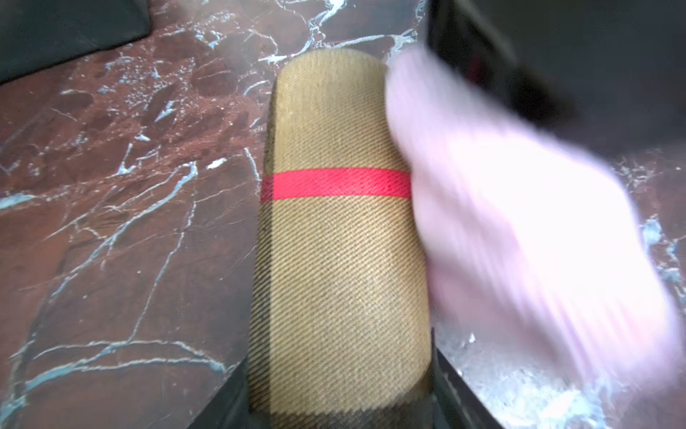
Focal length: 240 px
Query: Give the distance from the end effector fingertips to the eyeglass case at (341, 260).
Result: about 4.3 centimetres
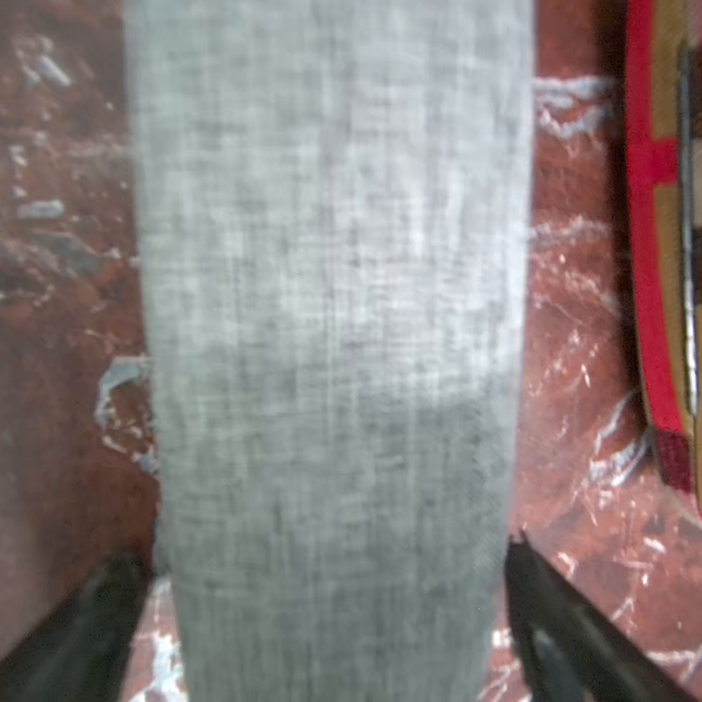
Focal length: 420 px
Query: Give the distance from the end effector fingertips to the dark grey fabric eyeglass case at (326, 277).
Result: about 6.5 centimetres
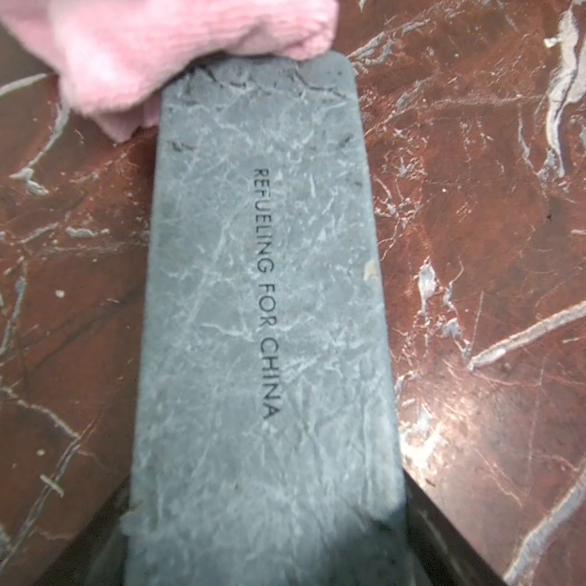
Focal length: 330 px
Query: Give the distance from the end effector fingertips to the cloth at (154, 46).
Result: about 12.6 centimetres
